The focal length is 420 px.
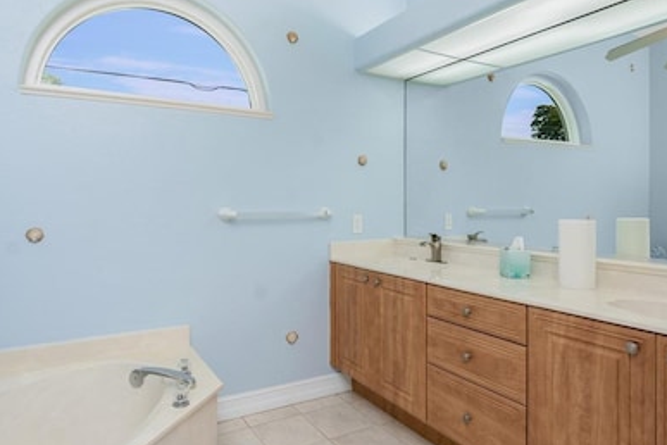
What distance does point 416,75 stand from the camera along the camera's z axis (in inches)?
114

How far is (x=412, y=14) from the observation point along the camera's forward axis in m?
2.36

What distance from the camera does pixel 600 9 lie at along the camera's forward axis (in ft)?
6.13

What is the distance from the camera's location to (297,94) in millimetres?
2599

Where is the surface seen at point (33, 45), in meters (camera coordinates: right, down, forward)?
(-1.43, -0.84, 1.87)

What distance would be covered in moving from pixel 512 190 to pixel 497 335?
0.99 m

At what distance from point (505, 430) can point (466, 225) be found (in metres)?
1.25

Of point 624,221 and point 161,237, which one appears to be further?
point 161,237

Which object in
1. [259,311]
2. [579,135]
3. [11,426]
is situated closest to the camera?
[11,426]

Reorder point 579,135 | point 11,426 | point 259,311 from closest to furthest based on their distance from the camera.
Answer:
point 11,426 < point 579,135 < point 259,311

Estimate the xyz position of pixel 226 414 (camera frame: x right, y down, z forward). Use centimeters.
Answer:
(-63, 110, 246)

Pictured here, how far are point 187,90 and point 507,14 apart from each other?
5.63 ft

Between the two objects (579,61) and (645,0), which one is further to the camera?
(579,61)

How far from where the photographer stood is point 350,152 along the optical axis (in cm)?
282

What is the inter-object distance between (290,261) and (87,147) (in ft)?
4.26

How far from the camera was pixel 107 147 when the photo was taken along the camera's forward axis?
205 cm

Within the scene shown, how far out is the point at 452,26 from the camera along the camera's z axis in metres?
2.16

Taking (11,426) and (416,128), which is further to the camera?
(416,128)

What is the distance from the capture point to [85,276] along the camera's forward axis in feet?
6.69

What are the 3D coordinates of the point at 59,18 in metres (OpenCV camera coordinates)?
(-1.37, -1.02, 1.96)

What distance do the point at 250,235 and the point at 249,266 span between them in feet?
0.61

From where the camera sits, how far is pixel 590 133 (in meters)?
2.09

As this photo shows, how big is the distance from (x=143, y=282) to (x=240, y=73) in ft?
4.36
